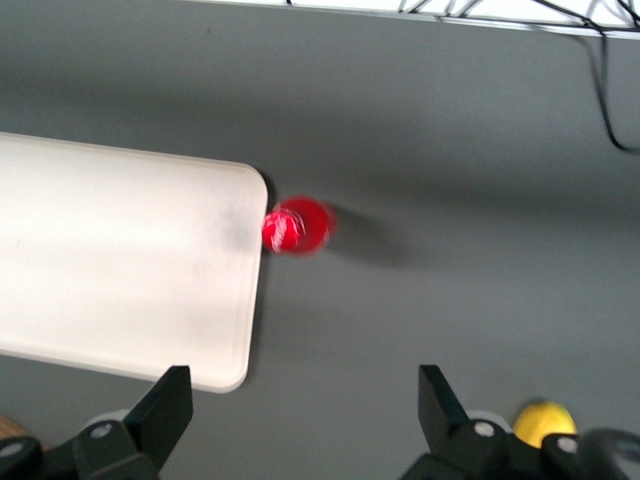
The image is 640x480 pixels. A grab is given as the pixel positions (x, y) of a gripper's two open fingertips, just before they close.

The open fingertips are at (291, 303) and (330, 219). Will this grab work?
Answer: No

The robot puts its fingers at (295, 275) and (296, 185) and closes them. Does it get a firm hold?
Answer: Yes

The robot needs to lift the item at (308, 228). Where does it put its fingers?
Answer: [[290, 192], [302, 266]]

